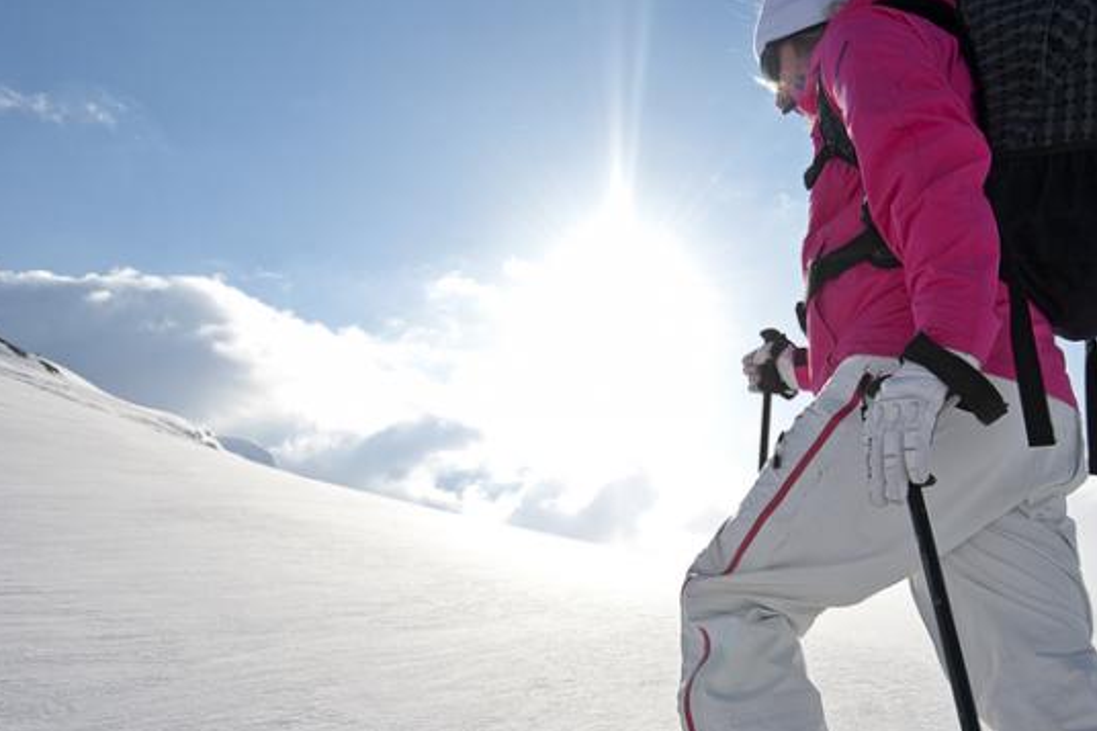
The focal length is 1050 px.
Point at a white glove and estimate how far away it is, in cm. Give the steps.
Location: (903, 431)
Edge pixels: (879, 506), (917, 363)
Size in pixels = sqrt((917 - 879)**2 + (506 - 363)**2) = 148 px
Actual size ~ 16.6 cm
Depth = focal length * actual size / size in pixels = 1050 * 16.6 / 148 = 117.8 cm
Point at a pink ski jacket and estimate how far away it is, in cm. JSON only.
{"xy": [909, 187], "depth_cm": 119.8}
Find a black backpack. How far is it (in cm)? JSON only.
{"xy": [1065, 154], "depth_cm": 125.3}
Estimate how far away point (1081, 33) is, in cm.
122.7
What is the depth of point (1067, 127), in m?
1.239
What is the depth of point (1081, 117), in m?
1.235
